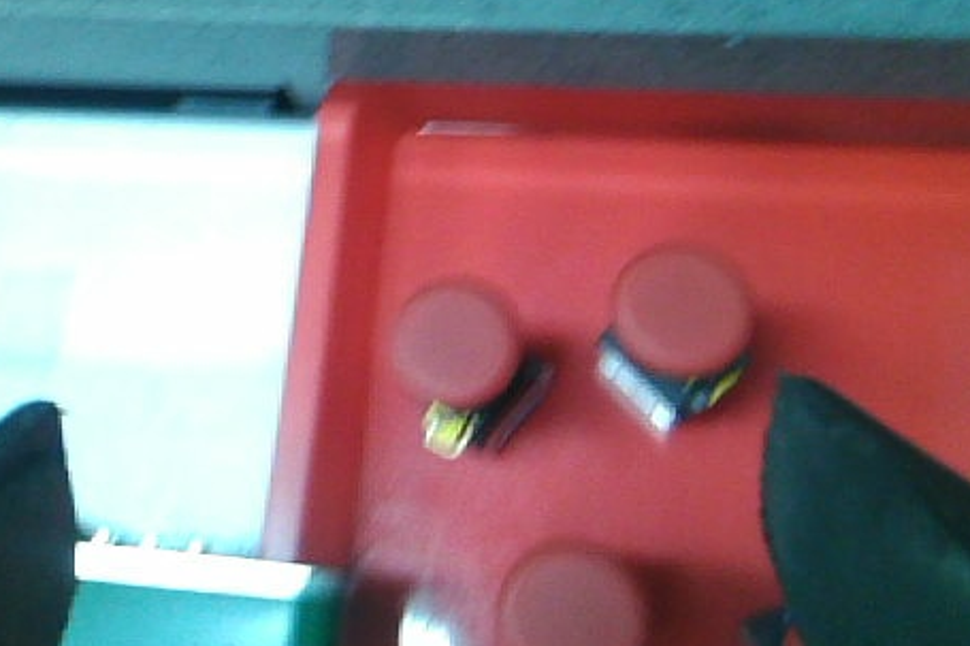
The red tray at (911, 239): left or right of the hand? right
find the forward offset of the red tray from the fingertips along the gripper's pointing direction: 22.9 centimeters
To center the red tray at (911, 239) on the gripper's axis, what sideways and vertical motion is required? right 16.4 centimeters and down 7.1 centimeters
